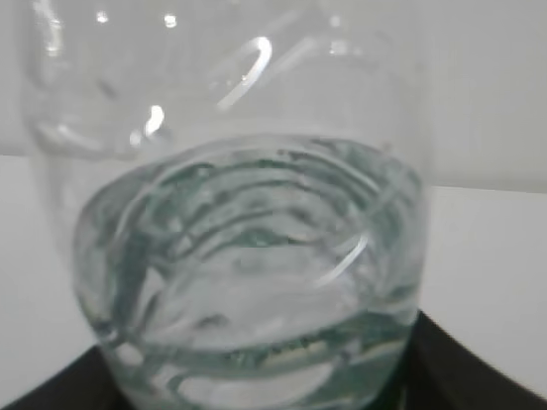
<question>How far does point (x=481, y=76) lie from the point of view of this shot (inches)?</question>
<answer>15.0 inches</answer>
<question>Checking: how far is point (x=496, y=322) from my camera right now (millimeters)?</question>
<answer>297 millimeters</answer>
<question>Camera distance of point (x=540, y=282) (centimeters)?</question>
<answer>32.2 centimeters</answer>
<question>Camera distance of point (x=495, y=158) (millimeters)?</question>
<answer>422 millimeters</answer>
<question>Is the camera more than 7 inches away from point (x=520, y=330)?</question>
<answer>yes</answer>
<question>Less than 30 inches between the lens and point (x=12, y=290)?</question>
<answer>yes</answer>
